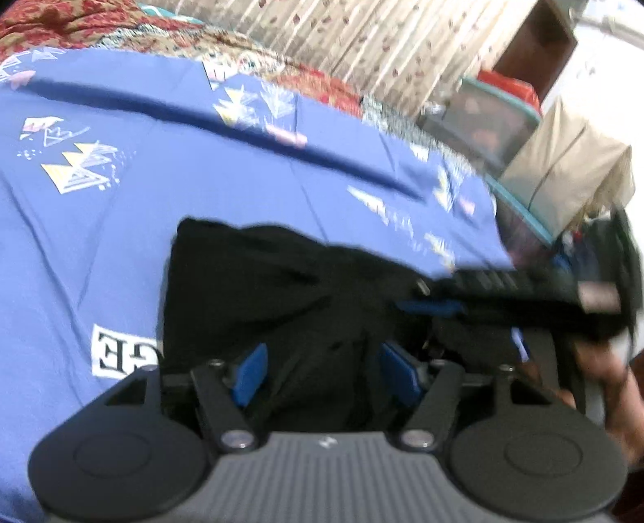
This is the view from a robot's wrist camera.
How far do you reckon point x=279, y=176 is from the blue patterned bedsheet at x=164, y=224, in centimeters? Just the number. 24.8
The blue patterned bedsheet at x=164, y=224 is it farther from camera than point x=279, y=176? no
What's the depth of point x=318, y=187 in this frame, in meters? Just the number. 0.511
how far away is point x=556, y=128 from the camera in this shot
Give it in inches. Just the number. 29.6
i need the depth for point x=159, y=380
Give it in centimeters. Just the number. 7.9
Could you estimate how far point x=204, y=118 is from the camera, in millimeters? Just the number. 473
